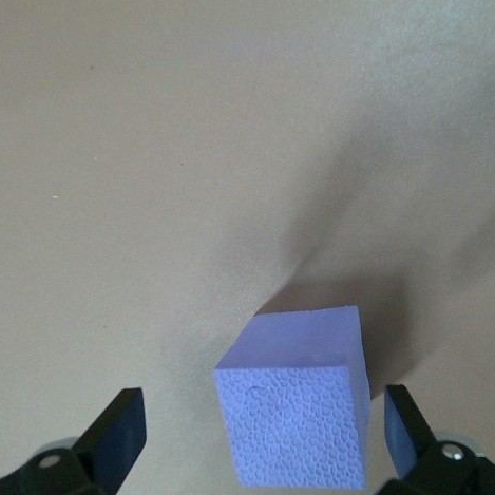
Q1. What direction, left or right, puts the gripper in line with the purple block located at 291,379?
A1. Right, that's it.

